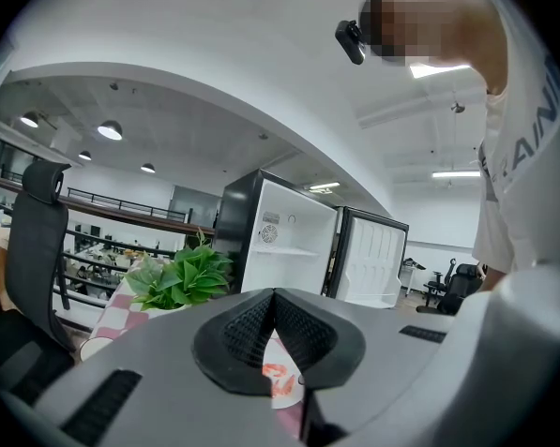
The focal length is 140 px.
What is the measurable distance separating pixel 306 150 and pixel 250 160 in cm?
271.2

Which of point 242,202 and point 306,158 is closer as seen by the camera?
point 242,202

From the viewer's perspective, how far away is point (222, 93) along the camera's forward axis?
907mm

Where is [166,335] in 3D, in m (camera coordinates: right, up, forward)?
(-0.050, -0.051, 0.043)

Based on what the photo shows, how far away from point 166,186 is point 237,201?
221.24 inches

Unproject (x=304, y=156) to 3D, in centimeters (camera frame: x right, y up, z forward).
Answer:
(63.9, 171.9, 343.2)

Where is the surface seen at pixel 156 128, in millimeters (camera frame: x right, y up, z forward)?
(-2972, 2292, 2319)

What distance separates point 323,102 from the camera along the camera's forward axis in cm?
164.9

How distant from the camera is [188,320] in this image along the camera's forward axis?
2.26 inches

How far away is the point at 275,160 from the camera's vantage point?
3798 mm

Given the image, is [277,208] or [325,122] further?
[325,122]

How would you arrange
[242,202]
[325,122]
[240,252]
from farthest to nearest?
[325,122], [242,202], [240,252]

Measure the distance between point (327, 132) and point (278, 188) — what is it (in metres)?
1.894

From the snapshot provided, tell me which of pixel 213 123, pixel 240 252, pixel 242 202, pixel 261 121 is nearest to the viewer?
pixel 240 252

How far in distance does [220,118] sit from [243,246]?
9.946ft

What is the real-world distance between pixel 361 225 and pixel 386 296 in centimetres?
40.3

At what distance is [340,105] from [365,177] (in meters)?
1.402

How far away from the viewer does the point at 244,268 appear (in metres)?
0.350

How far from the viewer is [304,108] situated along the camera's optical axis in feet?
4.762

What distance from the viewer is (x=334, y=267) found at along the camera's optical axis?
0.555 metres

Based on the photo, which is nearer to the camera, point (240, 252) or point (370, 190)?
point (240, 252)

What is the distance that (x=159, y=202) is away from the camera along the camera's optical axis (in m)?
4.107

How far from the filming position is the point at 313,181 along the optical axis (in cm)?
480.4
